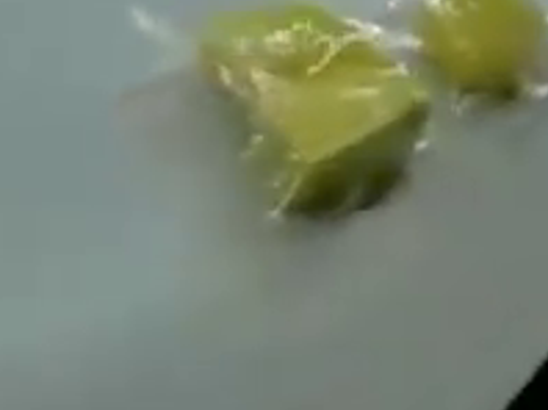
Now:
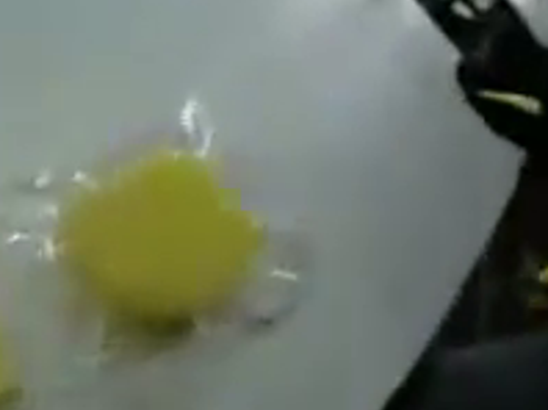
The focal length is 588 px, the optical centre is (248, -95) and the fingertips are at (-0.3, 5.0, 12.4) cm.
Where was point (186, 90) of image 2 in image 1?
out of view
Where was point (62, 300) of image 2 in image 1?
[427, 73]
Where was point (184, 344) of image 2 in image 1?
[517, 94]
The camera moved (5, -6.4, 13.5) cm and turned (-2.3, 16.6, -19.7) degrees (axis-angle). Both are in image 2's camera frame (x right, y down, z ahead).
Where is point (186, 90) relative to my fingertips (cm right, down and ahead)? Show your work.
Same point in image 1: out of view, so can't triangulate
Depth by eye ≈ 35.7 cm
Right of the camera ≈ -3.9 cm
Down from the camera ≈ 11.6 cm
From the fingertips = (right, down, depth) - fingertips = (-3.9, 11.6, 35.7) - (-0.3, 5.0, 12.4) = (-3.6, 6.6, 23.3) cm
Between the fingers? no
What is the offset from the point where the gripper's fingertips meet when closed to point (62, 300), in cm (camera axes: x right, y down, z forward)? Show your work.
Same point in image 1: (427, 73)
Lens distortion: too large to triangulate
Depth by eye ≈ 19.3 cm
Right of the camera ≈ -7.7 cm
Down from the camera ≈ 16.2 cm
From the fingertips = (right, down, depth) - fingertips = (-7.7, 16.2, 19.3) - (-0.3, 5.0, 12.4) = (-7.4, 11.2, 6.9) cm
Between the fingers? no
